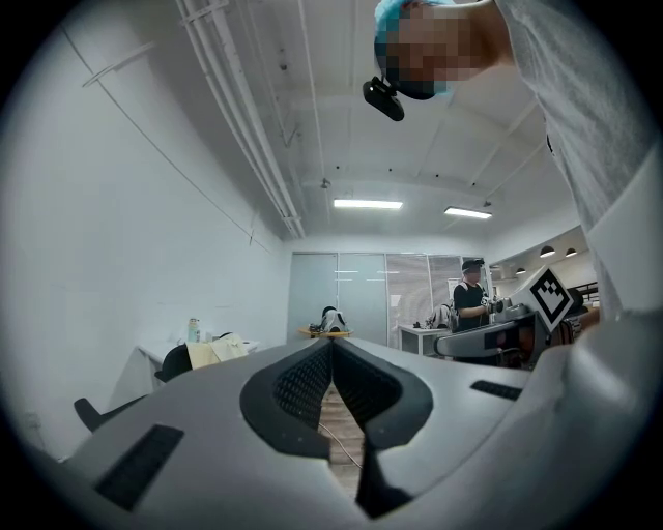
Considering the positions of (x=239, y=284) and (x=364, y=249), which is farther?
(x=364, y=249)

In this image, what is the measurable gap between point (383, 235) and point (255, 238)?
9.384ft

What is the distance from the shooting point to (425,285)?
3.35 m

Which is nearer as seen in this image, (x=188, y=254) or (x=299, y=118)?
(x=188, y=254)

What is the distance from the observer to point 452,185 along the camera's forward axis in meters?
2.78

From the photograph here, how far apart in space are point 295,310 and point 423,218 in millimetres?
3956

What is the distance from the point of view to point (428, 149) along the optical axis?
218.3 cm

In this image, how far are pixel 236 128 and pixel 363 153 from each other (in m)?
2.15

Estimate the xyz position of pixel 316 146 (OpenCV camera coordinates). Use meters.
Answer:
(-0.237, -2.071, 2.406)

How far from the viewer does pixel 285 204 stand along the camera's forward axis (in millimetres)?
2521

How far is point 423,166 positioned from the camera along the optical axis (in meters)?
2.56

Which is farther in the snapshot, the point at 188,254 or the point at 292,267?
the point at 292,267

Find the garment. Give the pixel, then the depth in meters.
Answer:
(215, 351), 0.371 meters

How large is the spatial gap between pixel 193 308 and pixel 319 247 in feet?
9.22

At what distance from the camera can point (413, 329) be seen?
238.7cm

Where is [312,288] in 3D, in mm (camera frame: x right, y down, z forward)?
(-388, 576, 3427)

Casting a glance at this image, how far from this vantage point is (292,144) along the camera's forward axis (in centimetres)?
232.3

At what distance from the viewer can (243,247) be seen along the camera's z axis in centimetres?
210.0
